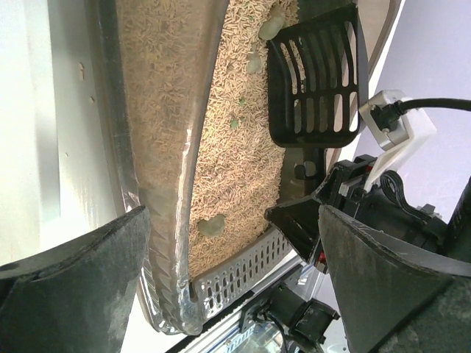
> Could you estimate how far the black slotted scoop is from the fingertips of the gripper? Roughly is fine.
18 cm.
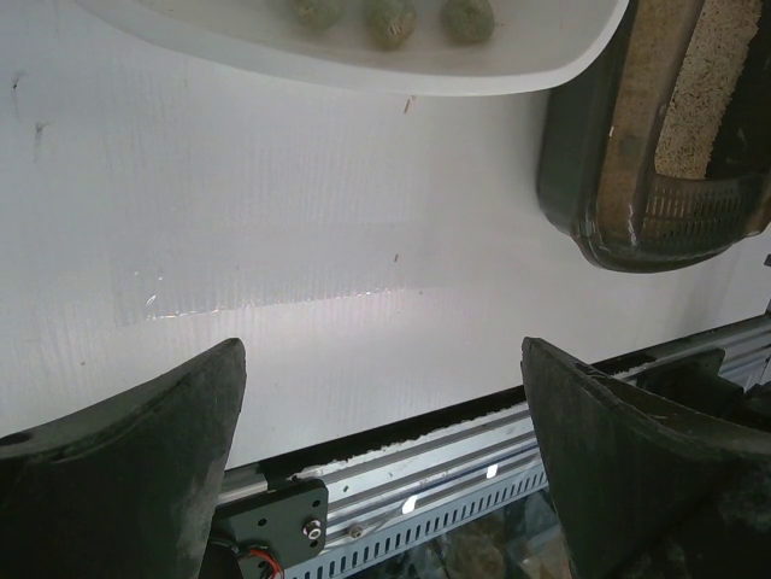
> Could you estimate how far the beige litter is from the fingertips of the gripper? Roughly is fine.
44 cm.
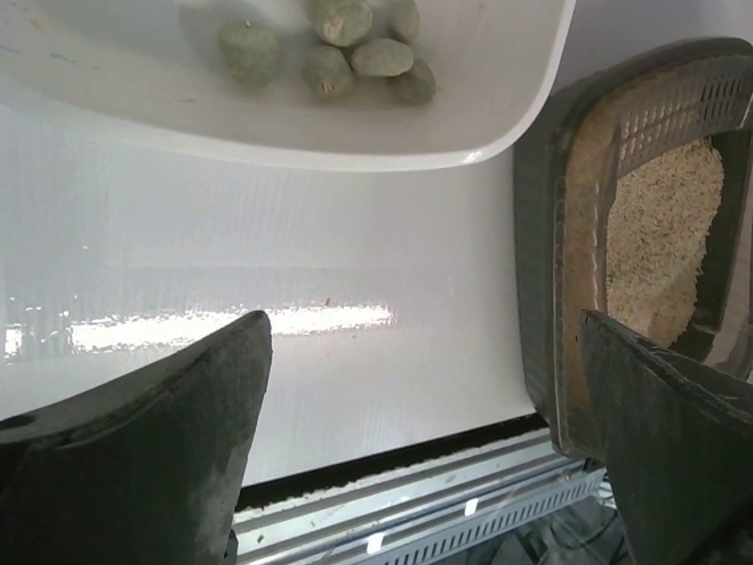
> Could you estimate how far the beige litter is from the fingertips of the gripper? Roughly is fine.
42 cm.
